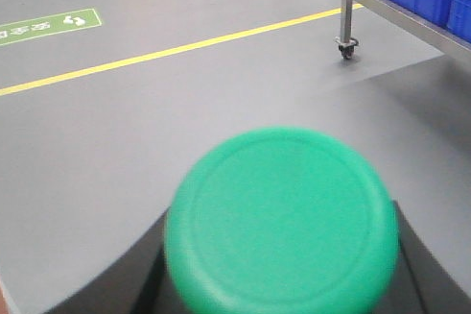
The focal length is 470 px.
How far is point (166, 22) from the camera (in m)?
2.644
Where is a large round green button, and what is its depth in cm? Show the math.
Pixel: (280, 236)
Edge pixels: (165, 239), (396, 239)
Apparent size = 396 - 165 = 231 px
True size ≈ 4.0 cm
Depth = focal length · true size / apparent size = 470 · 4.0 / 231 = 8.1 cm
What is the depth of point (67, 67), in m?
2.235
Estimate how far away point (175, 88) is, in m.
2.075
